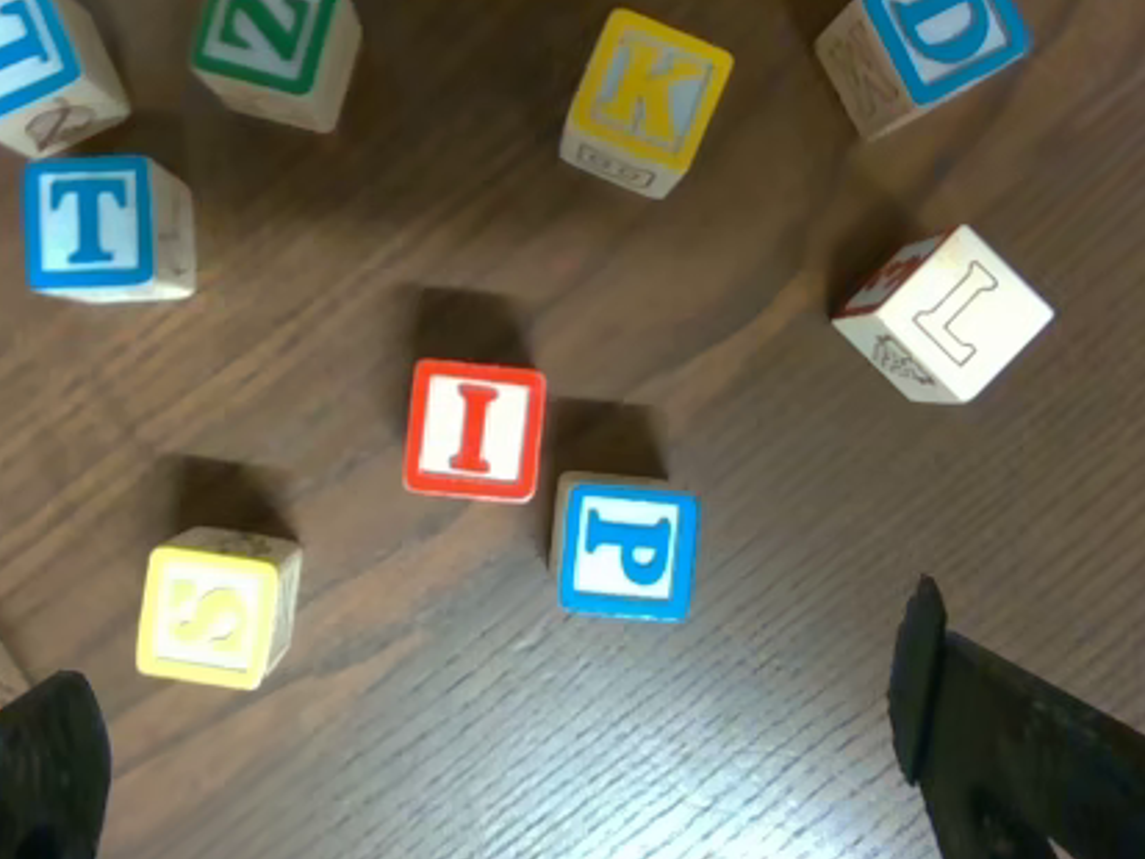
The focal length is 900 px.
What distance is the blue-printed cube at pixel 630,519 from the camera at (inches)? Roughly is fine. Just the number.

8

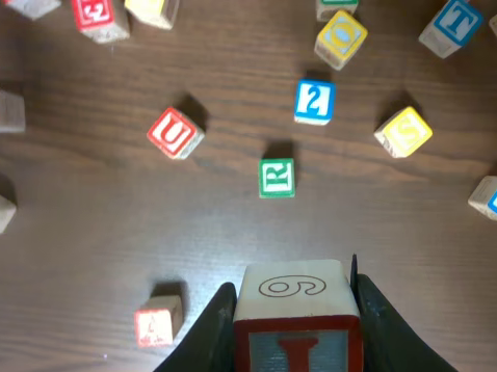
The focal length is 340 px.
What distance is the green-printed cube at pixel 275,169 from the camera at (inches)? Roughly is fine. Just the number.

11

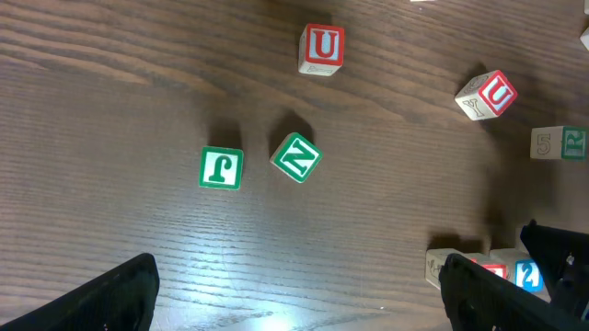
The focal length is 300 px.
What distance is the block at pixel 488,95 from the camera at (inches)? Roughly is fine. Just the number.

10

